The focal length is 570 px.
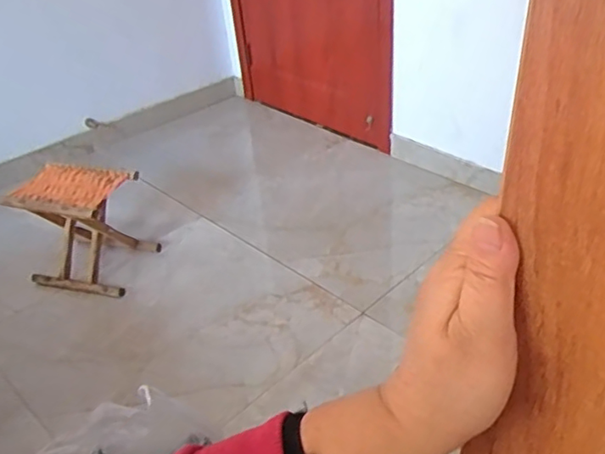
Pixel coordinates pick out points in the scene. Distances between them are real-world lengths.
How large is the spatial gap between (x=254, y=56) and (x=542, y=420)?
2.39 meters

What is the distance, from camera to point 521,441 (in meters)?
0.28

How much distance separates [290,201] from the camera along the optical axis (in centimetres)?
199.7

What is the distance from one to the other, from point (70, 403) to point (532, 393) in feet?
4.67

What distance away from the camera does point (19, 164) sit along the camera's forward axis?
213.5cm

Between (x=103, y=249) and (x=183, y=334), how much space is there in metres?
0.38

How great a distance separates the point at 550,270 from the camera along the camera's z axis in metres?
0.22

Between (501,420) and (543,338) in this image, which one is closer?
(543,338)

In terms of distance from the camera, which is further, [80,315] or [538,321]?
[80,315]

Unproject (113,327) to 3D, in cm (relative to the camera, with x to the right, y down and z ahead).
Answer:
(-51.4, 27.6, 163.4)

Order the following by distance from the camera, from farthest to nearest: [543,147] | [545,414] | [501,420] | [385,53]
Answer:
[385,53]
[501,420]
[545,414]
[543,147]

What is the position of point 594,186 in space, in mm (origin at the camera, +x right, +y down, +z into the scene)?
(100, -14, 188)

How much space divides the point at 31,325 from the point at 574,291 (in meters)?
1.68

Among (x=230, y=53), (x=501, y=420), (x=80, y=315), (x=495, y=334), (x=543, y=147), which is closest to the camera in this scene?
(x=543, y=147)

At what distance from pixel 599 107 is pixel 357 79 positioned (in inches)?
79.70

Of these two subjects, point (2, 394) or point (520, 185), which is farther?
point (2, 394)

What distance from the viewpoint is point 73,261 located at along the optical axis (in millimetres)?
1742

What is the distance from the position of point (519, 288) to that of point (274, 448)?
0.13 metres

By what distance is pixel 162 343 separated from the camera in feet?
5.36

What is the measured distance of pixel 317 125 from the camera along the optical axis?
7.818 ft

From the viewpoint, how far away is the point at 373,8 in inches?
76.16

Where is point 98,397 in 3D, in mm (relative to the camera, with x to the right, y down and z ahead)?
(-489, 413, 1437)

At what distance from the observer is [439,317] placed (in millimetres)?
236
